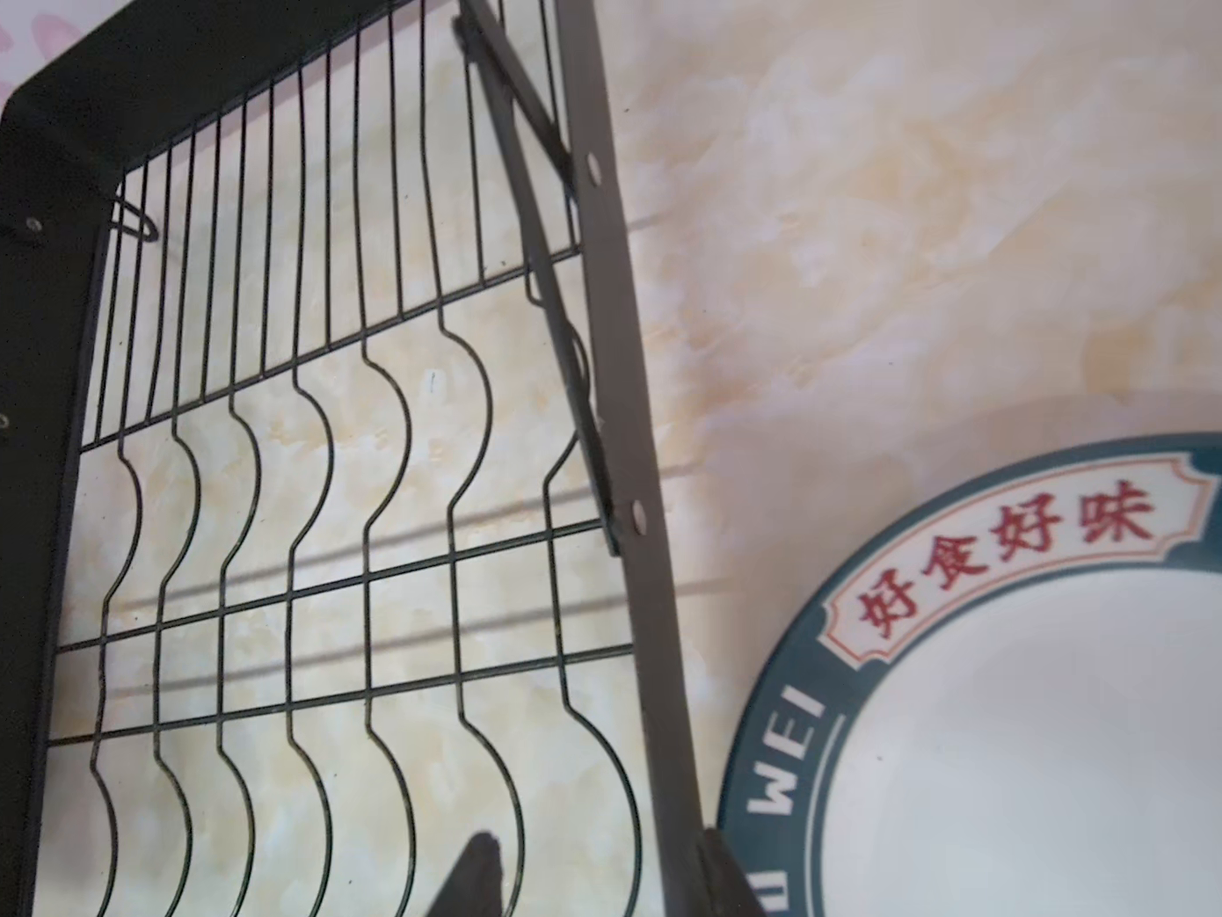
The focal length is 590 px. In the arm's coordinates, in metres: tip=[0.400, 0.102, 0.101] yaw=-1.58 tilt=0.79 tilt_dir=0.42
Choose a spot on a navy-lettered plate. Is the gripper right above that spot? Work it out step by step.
Navy-lettered plate: at (1077, 822)
Where the gripper would land: (698, 784)
Error right in the picture ≈ 0.091 m
Error up in the picture ≈ -0.004 m
Picture right, in the arm's axes = (cos(yaw), sin(yaw)) = (cos(-1.58), sin(-1.58)) = (-0.009, -1.000)
Picture up, in the arm's axes = (-sin(yaw), cos(yaw)) = (1.000, -0.009)
Move = error right × picture right + error up × picture up = 0.091 × (-0.009, -1.000) + (-0.004) × (1.000, -0.009) = (-0.005, -0.091) m
Goal = tip + move = (0.400, 0.102) + (-0.005, -0.091) = (0.395, 0.011) m
Length of the move = √((-0.005)² + (-0.091)²) = 0.091 m
Lined up (within 0.02 m)? 0.091 ≥ 0.02, so no
